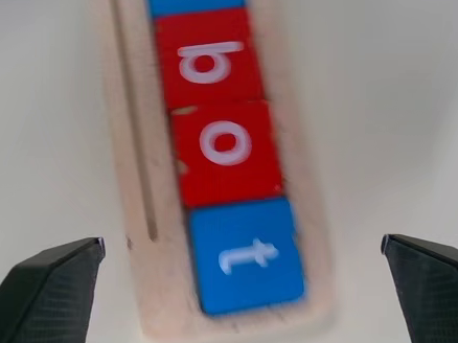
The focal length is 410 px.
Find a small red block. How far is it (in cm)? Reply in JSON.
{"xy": [225, 147], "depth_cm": 12.9}
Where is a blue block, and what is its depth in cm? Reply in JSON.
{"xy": [246, 253], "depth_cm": 12.5}
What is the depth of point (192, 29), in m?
0.134
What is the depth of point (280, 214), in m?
0.127
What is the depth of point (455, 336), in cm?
7.3
